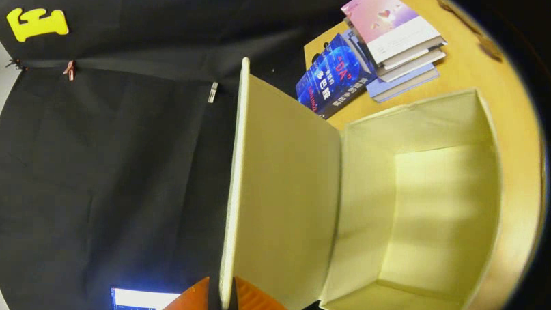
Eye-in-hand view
Query: Which is farther away in this picture, the spot at (227, 130) or the lit screen at (137, 308)?
Result: The spot at (227, 130)
Query: Which is farther away in this picture, the blue book at (334, 74) or the spot at (140, 148)?
Result: The spot at (140, 148)
Query: Which is farther away in this picture, the spot at (321, 198) or the spot at (52, 113)?
Result: The spot at (52, 113)
Query: Which is farther away in this picture, the spot at (326, 213) or the spot at (216, 87)?
Result: The spot at (216, 87)
Query: Depth to the spot at (188, 87), please. Report lengths in mm.
Result: ~950 millimetres
Query: Estimate the true distance between the spot at (52, 113) and the blue book at (334, 74). Report lengths in mm.
Result: ~1137 millimetres
Query: what is distance between the spot at (326, 213) and the lit screen at (137, 308)
Report lengths in mm.
Result: ~870 millimetres
Query: Say how far the spot at (321, 198) is from the spot at (216, 87). Report lengths in mm.
Result: ~923 millimetres
